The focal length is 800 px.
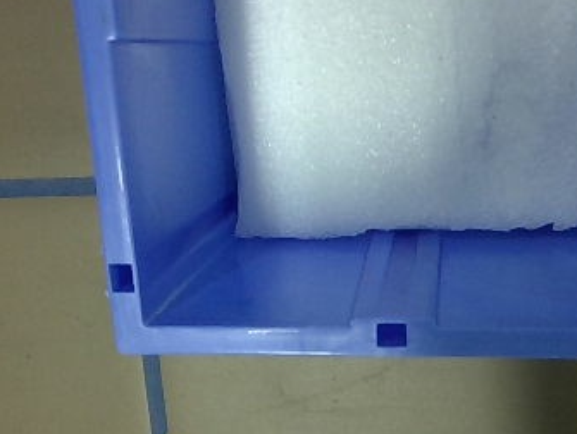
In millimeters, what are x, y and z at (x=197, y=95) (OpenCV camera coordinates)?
(-38, -51, 346)

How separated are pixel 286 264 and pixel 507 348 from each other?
0.114m

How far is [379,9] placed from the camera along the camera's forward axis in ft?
1.153

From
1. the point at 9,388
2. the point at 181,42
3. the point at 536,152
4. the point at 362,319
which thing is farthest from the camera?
the point at 9,388

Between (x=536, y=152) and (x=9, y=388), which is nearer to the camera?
(x=536, y=152)

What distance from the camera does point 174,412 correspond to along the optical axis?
1.469 feet

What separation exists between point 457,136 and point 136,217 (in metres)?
0.152

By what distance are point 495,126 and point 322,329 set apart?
5.39 inches

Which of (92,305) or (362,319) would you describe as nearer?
(362,319)

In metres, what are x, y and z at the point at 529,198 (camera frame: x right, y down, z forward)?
(0.109, -0.008, 0.357)

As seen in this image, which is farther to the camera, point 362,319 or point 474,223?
point 474,223

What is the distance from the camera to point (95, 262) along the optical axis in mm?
436

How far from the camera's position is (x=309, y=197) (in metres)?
0.374

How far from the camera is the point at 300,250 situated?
365 mm

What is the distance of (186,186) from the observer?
1.089 ft

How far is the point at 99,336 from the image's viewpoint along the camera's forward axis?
0.446 m

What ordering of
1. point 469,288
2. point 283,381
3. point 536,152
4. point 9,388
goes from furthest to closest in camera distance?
point 9,388
point 283,381
point 536,152
point 469,288

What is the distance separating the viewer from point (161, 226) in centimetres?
30.6

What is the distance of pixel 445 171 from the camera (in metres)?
0.361

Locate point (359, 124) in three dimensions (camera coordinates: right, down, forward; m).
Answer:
(0.032, -0.041, 0.363)

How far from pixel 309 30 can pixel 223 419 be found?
8.59 inches

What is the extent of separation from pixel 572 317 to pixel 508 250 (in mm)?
79
